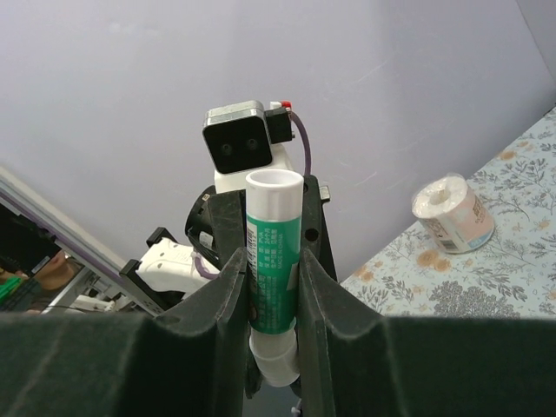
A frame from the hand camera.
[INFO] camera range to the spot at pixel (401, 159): 31.1 in.
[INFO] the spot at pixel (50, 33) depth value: 24.6 in.
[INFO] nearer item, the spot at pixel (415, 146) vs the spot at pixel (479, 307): The spot at pixel (479, 307).
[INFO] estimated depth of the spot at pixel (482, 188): 28.5 in.
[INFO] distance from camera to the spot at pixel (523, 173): 26.7 in.
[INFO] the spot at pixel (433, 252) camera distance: 27.1 in.
